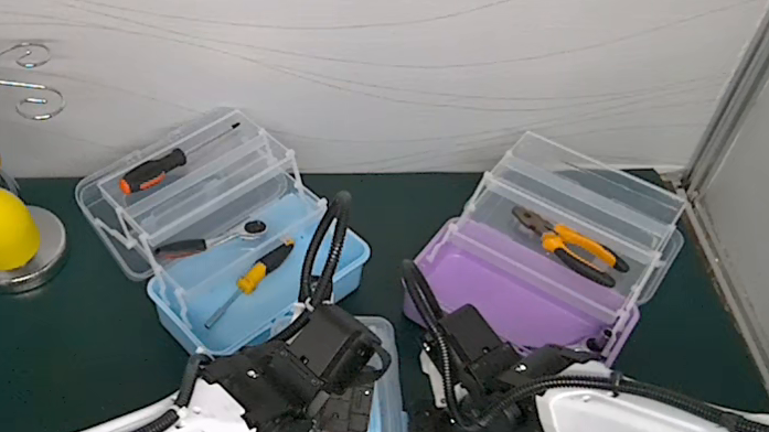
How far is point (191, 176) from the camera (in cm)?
104.7
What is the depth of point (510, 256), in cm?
104.1
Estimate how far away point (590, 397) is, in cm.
61.4
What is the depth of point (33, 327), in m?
1.099
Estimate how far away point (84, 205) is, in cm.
107.3
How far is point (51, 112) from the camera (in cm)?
91.6
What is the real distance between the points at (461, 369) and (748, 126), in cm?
72.3
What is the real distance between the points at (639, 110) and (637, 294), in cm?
33.3
